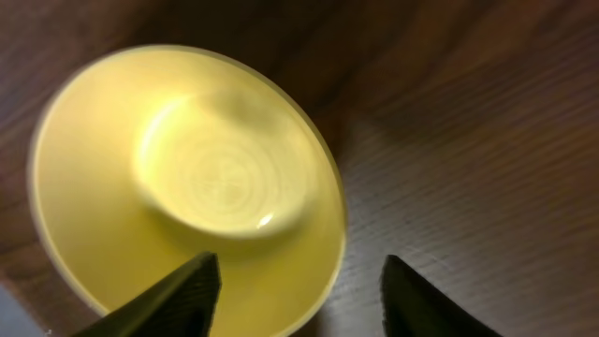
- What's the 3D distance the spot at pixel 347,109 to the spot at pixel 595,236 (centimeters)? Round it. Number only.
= 13
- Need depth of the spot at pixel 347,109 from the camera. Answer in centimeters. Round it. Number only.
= 13
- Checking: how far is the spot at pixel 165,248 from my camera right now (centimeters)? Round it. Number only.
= 15
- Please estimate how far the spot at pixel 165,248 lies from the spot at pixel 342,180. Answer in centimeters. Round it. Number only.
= 9
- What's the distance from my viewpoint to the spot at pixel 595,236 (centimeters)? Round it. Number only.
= 14
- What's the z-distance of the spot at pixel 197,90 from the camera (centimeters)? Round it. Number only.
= 13
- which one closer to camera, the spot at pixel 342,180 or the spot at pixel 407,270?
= spot at pixel 407,270
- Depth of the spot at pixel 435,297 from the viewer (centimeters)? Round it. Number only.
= 7
